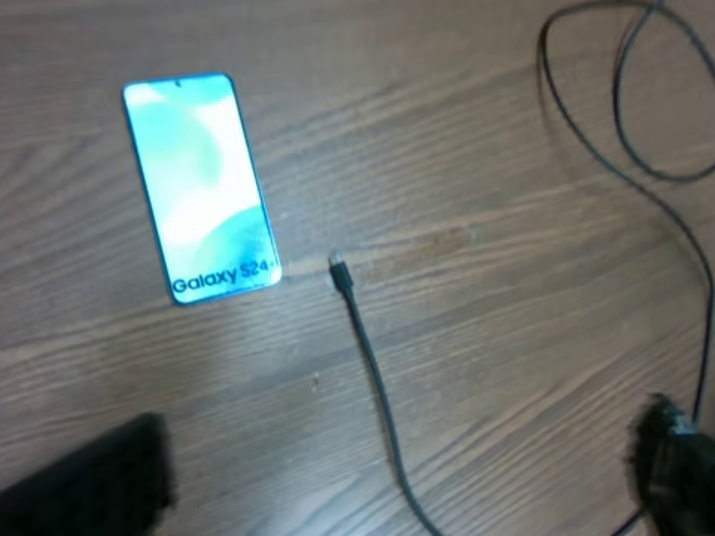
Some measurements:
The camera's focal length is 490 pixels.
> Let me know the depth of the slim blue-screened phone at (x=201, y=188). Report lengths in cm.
approx. 34.1 centimeters
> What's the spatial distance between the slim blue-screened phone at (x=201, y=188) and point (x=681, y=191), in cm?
approx. 44.8 centimeters
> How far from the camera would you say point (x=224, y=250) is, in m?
approx. 0.340 meters
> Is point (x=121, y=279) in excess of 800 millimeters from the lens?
no
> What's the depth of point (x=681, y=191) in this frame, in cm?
approx. 46.1 centimeters
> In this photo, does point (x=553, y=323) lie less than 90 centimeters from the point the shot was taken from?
yes
